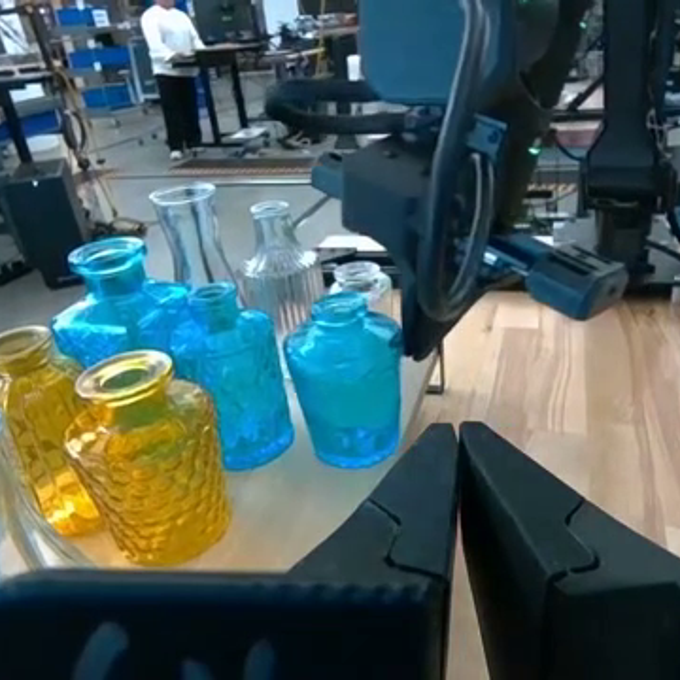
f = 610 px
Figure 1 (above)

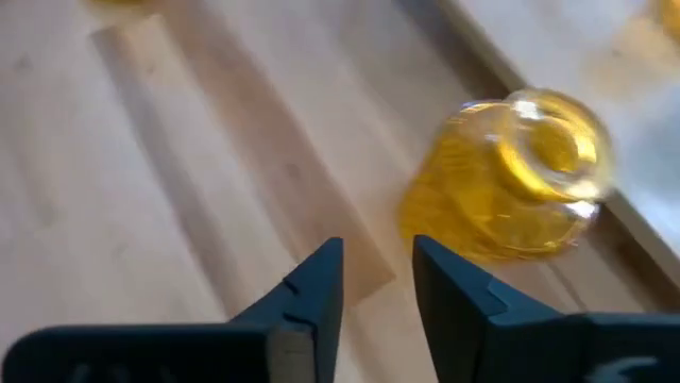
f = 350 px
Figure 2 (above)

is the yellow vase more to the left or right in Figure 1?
left
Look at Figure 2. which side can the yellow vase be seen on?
right
